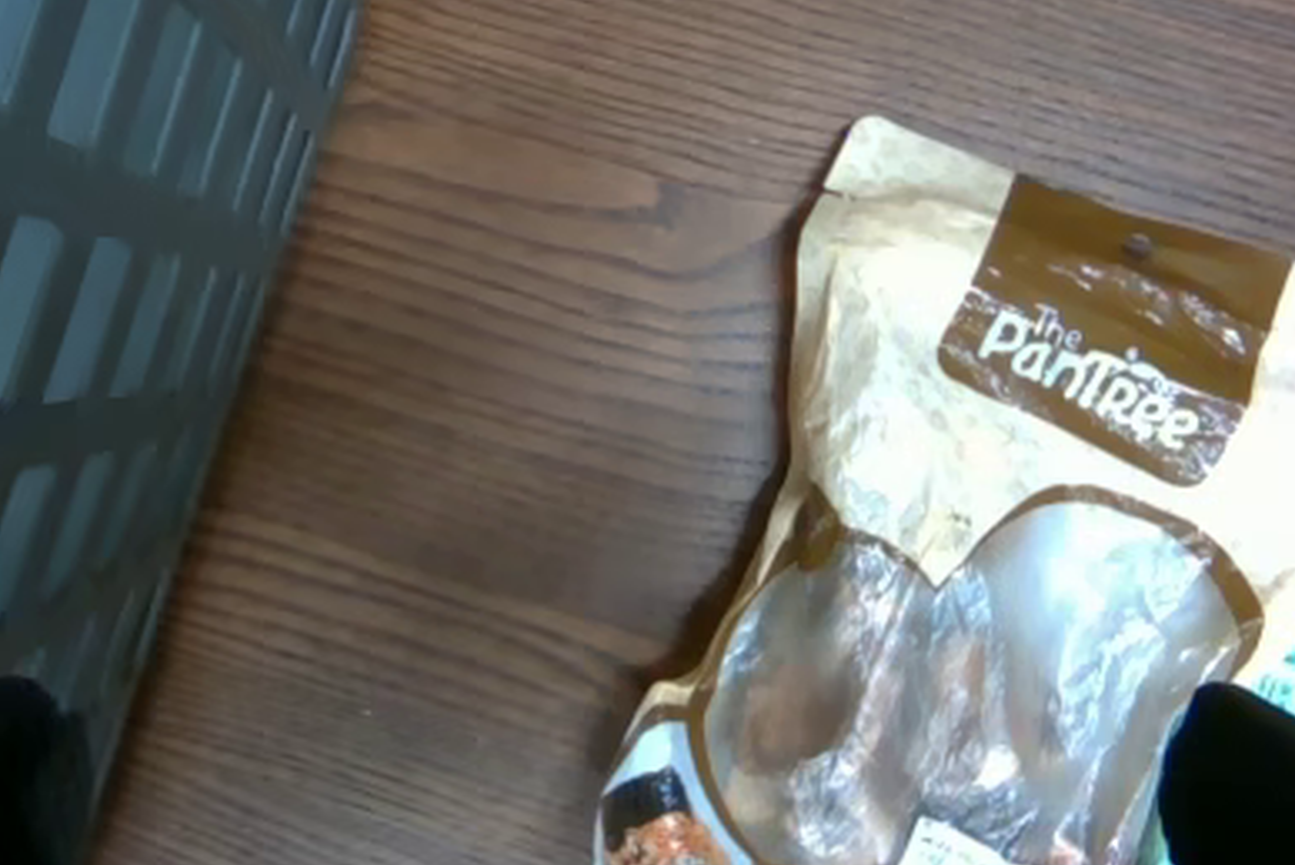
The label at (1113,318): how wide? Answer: approx. 6.9 centimeters
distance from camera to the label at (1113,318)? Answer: approx. 26.1 centimeters
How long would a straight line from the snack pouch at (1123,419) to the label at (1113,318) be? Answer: approx. 2.4 centimeters
